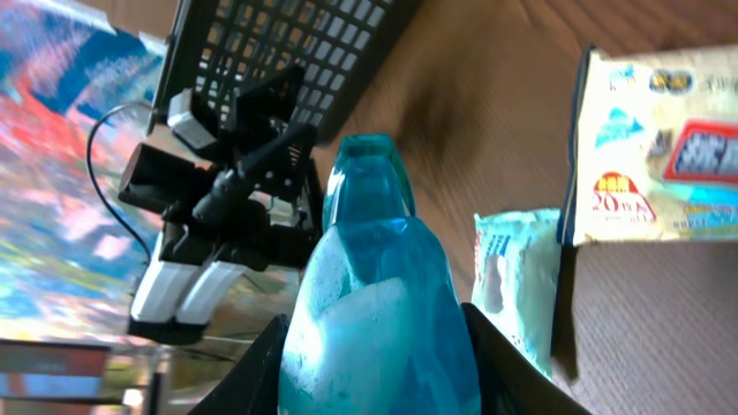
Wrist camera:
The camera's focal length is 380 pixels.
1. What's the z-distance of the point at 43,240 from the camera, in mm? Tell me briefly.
1187mm.
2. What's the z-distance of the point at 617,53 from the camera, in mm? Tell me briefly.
278mm.
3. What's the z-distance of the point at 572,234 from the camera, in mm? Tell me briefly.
256mm.
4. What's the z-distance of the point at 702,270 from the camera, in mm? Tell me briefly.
212mm.
